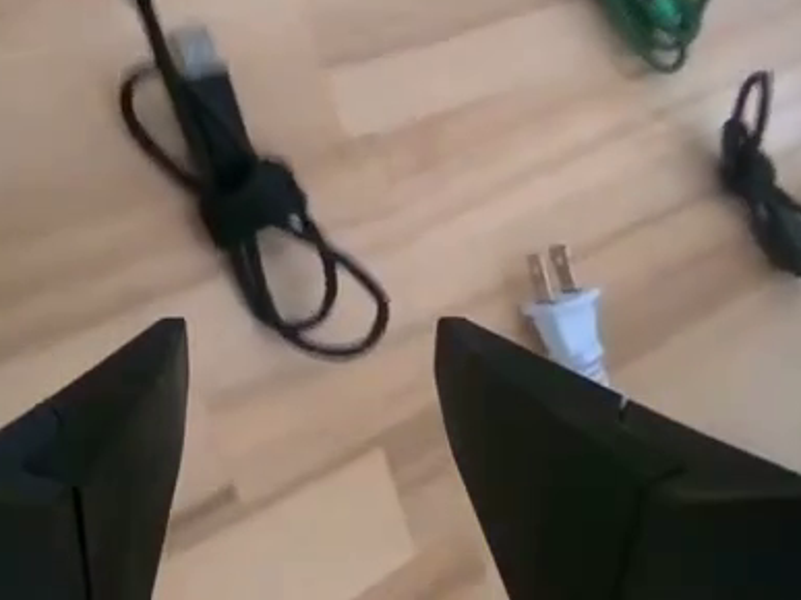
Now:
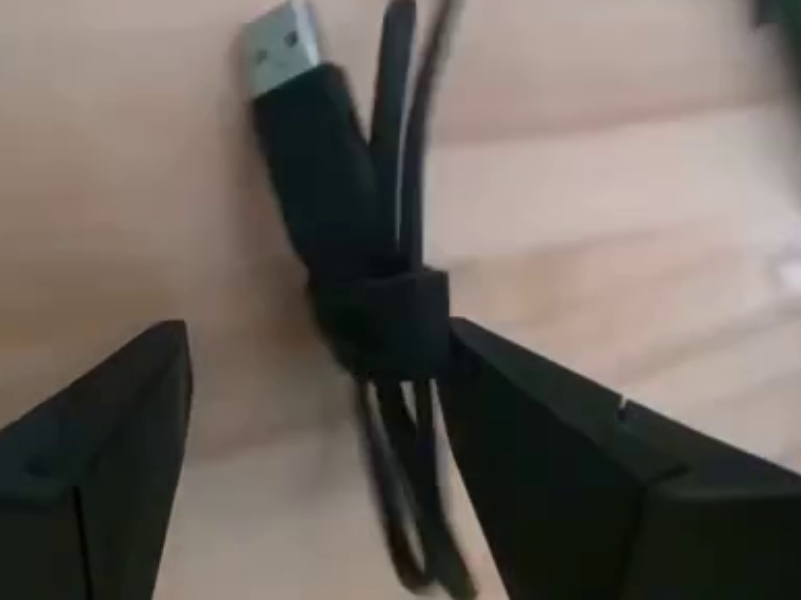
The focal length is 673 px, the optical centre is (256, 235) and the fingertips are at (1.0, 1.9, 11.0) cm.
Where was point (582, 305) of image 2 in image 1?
[455, 151]
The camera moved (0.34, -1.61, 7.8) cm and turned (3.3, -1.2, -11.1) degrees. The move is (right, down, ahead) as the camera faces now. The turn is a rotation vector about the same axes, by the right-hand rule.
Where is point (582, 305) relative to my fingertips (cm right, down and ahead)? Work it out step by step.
Same point in image 1: (455, 151)
Lens distortion: small
Without the rotation = (455, 151) rotated by (-3.3, 1.2, 11.1) degrees = (478, 231)
Disparity in x = 478 - 582 = -104 px
Pixels from centre = 478 - 256 = 222 px
Depth = (focal length * move right - pixels from centre * move ahead) / disparity = (673 * 0.34 - 222 * 7.8) / (-104) = (228.82 - 1731.6) / (-104) = -1502.78 / (-104) = 14.4 cm
Right of the camera = (x - centre x) * depth / focal length = (582 - 256) * 14.4 / 673 = 7.0 cm
Down from the camera = (y - centre y) * depth / focal length = (305 - 235) * 14.4 / 673 = 1.5 cm
Offset = (right, down, depth) - fingertips = (7.0, 1.5, 14.4) - (1.0, 1.9, 11.0) = (6.0, -0.4, 3.4) cm
Would closing now pinch that exact spot? no
